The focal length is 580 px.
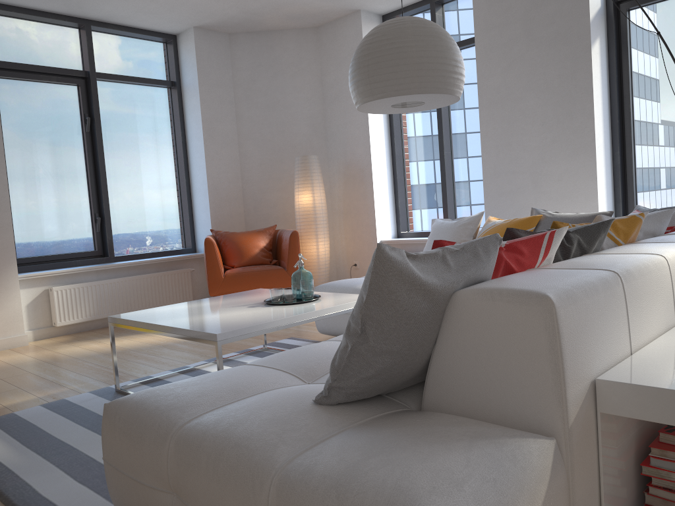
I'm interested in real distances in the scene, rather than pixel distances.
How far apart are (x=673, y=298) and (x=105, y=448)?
71.5 inches

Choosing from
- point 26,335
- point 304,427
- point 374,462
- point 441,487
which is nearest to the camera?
point 441,487

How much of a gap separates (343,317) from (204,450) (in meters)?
2.67

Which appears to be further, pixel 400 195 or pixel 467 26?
pixel 400 195

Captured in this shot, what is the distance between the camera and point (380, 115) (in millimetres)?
6251

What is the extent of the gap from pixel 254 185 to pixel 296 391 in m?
5.14

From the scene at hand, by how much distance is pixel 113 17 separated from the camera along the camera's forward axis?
18.8 ft

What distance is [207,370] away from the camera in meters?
3.64

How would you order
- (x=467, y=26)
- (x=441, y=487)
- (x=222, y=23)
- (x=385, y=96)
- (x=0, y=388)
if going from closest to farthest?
(x=441, y=487) → (x=385, y=96) → (x=0, y=388) → (x=467, y=26) → (x=222, y=23)

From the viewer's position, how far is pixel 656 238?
238 centimetres

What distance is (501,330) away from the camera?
1.36m

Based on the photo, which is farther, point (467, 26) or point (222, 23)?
point (222, 23)

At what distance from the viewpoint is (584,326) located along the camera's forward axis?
136cm

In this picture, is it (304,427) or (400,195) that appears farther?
(400,195)

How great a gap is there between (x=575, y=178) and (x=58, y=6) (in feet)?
15.8

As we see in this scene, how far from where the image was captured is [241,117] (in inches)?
258

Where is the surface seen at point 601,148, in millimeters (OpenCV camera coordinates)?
(2085, -825, 4617)

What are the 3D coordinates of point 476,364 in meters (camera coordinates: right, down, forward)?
(0.34, 0.27, 1.42)

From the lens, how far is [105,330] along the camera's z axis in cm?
545

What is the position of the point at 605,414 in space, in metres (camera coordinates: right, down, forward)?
(0.64, 0.39, 1.39)

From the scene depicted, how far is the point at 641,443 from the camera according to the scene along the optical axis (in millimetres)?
1573

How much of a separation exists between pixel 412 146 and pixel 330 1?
1690 millimetres

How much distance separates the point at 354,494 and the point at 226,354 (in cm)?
314
